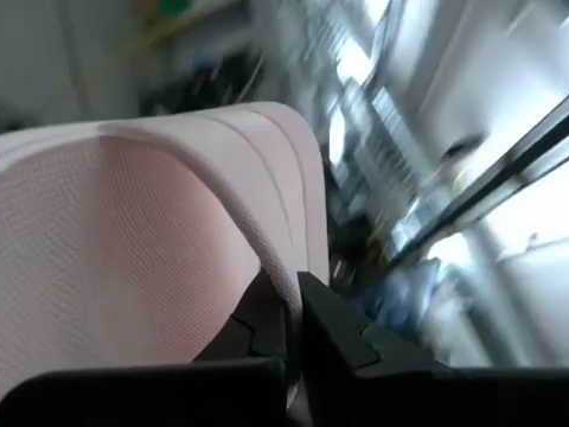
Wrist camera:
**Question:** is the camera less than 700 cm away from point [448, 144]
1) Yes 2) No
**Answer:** 1

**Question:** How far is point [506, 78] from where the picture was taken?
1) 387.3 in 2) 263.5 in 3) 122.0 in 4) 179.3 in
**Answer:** 3

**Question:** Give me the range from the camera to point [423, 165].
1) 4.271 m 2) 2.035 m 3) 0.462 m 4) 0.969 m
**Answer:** 1

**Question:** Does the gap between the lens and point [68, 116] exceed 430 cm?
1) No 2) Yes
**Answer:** 1

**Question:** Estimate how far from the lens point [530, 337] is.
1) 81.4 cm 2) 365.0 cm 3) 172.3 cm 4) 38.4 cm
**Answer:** 2

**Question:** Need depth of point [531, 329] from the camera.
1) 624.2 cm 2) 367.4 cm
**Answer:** 2

